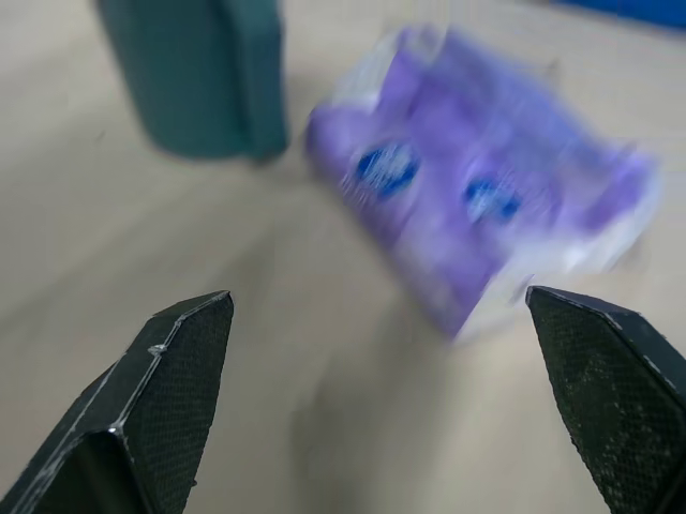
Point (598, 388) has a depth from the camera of 0.074 metres.
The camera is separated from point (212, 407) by 0.084 metres.
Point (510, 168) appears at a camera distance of 0.164 metres.
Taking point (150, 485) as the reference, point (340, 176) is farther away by 0.121 metres.
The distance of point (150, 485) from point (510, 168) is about 0.156 metres.
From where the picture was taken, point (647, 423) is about 0.062 metres away.
